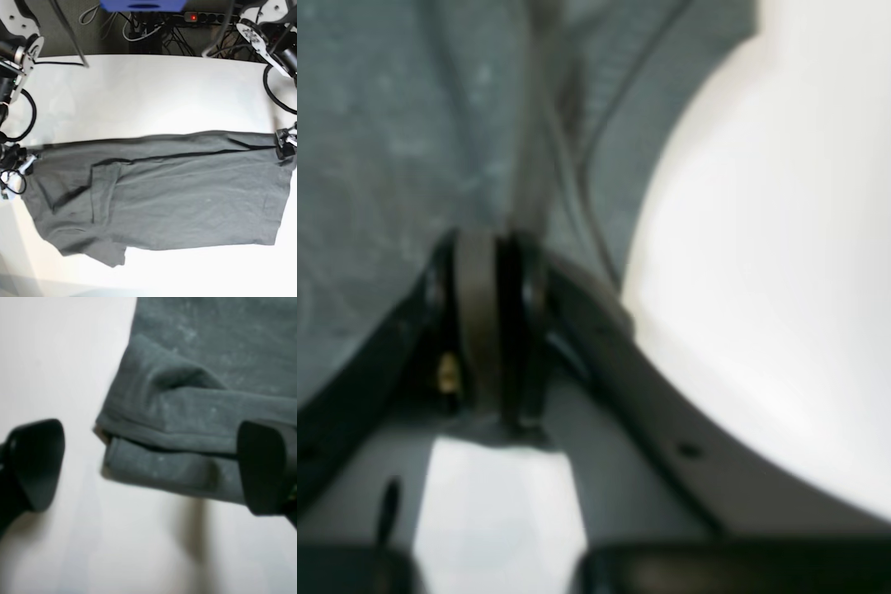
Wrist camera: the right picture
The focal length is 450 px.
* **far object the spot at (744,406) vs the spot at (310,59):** the spot at (744,406)
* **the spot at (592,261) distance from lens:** 0.120 m
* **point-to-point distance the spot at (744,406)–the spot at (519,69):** 0.109 m
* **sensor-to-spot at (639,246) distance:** 0.126 m
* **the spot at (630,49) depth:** 0.116 m
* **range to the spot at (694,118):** 0.125 m
